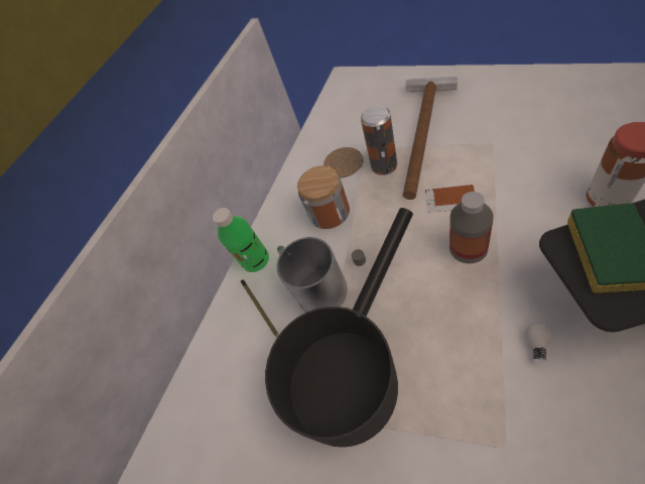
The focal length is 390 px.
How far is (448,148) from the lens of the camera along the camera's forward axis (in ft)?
2.568

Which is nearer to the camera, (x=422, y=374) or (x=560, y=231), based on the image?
(x=560, y=231)

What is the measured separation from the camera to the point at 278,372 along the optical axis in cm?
56.2

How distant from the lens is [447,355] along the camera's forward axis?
1.873ft

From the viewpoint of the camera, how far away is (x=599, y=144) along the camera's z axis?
70.3 centimetres

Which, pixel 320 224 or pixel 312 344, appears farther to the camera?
pixel 320 224

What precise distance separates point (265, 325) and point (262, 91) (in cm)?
69.0

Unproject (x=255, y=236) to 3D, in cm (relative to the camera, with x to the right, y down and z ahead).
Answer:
(-11.9, -1.0, 69.9)

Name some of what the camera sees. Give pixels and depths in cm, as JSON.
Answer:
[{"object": "coaster", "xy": [344, 161], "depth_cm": 83.5}, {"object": "bottle", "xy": [241, 240], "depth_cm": 66.4}, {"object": "can", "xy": [379, 139], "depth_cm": 70.6}, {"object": "pencil", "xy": [260, 309], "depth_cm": 68.7}]

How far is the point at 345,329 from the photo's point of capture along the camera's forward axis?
612mm

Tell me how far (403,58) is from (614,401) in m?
2.403

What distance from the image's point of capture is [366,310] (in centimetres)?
54.3

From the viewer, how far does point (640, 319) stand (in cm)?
43.4

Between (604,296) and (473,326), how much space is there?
0.175 m

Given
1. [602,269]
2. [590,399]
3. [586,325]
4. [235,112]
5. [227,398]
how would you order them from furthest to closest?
[235,112], [227,398], [586,325], [590,399], [602,269]

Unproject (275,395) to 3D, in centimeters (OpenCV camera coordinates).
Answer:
(-6.3, 20.7, 53.0)

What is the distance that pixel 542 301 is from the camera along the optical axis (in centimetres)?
58.0

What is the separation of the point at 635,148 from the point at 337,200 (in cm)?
42.9
